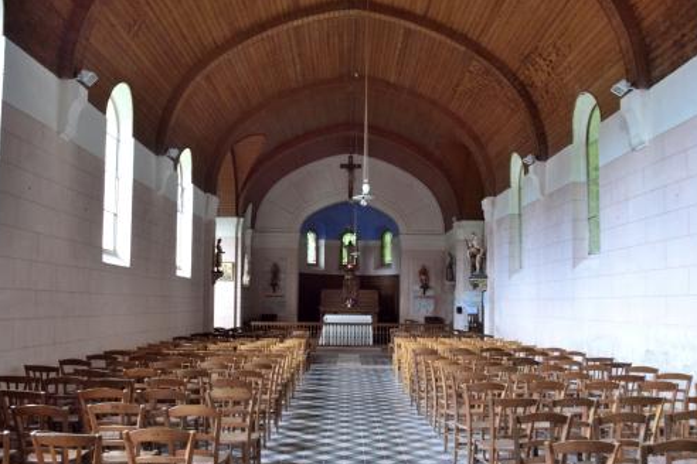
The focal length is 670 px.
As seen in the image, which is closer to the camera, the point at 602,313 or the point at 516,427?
the point at 516,427

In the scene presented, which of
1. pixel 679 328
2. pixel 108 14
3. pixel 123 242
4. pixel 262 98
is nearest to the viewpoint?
pixel 679 328

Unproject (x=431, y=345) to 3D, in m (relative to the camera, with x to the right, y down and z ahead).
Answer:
(1.57, 2.16, 12.54)

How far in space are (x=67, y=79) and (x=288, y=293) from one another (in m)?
19.2

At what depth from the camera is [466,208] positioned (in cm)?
2468

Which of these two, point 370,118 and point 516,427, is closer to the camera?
point 516,427

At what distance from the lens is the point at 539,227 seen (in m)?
15.2

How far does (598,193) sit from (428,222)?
16.4 meters

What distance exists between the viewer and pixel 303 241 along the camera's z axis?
3125 cm

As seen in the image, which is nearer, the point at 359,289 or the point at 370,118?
the point at 370,118

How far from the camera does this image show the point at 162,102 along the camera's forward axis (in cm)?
1398

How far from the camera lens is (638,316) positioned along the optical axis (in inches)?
390

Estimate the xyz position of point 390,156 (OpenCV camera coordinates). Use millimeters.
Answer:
(1698, -3055, 27103)

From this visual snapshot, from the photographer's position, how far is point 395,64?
57.4 feet

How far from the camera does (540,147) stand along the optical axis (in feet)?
48.5

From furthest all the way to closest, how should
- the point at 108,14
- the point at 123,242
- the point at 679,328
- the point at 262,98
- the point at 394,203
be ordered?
the point at 394,203, the point at 262,98, the point at 123,242, the point at 108,14, the point at 679,328

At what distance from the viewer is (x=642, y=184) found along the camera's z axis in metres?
10.0

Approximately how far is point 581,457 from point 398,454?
231 centimetres

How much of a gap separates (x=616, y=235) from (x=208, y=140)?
10.9 metres

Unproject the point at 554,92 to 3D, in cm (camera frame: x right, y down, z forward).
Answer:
(418, -283, 1353)

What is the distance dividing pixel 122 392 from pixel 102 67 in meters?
7.51

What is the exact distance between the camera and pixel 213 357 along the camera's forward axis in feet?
29.0

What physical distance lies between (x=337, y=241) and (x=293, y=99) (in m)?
13.6
